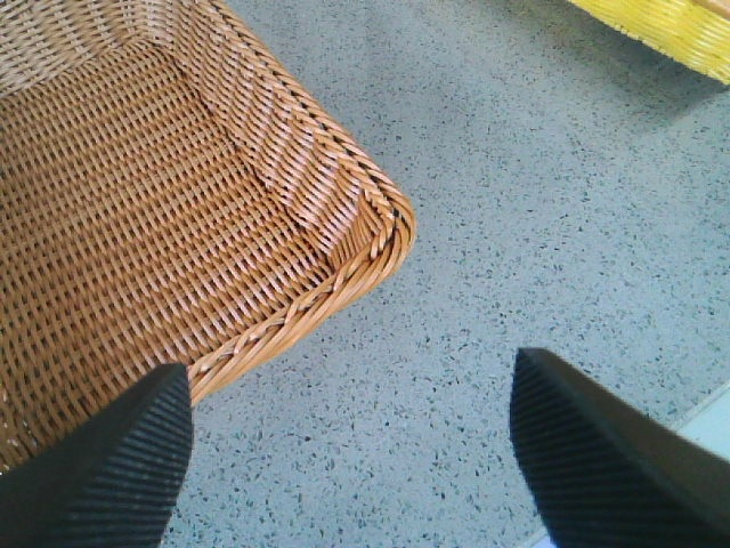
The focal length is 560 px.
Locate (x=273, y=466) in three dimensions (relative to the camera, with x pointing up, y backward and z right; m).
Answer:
(-0.102, -0.263, -0.043)

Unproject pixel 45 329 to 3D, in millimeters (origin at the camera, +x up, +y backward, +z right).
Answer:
(-42, -295, -168)

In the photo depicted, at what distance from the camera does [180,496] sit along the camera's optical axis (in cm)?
25.8

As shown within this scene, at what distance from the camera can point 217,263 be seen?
312 millimetres

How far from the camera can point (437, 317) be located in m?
0.300

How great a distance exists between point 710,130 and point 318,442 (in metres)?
0.298

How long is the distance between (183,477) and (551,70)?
370 mm

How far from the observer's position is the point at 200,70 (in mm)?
383

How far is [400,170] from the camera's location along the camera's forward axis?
1.176 ft

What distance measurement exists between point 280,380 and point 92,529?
0.215 m

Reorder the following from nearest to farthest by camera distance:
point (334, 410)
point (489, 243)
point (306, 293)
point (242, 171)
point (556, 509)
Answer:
1. point (556, 509)
2. point (306, 293)
3. point (334, 410)
4. point (489, 243)
5. point (242, 171)

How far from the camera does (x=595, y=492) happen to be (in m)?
0.081

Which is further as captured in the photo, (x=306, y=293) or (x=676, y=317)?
(x=676, y=317)

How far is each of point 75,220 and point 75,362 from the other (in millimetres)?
94

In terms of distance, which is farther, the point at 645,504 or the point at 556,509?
the point at 556,509

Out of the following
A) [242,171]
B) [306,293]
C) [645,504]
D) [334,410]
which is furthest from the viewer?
[242,171]

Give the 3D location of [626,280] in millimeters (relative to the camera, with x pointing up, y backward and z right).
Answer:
(-17, -301, 140)

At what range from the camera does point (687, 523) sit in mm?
63

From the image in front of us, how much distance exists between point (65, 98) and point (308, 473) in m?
0.306

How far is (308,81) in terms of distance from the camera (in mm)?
406

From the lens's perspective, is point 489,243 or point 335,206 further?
point 489,243

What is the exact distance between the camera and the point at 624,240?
1.030ft

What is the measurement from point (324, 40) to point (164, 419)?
1.266 feet
